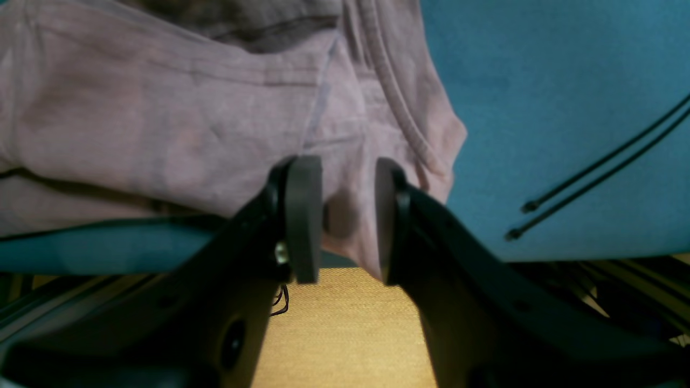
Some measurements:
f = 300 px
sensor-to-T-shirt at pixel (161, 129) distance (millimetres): 147
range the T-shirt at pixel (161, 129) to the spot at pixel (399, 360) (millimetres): 1045
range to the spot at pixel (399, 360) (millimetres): 973
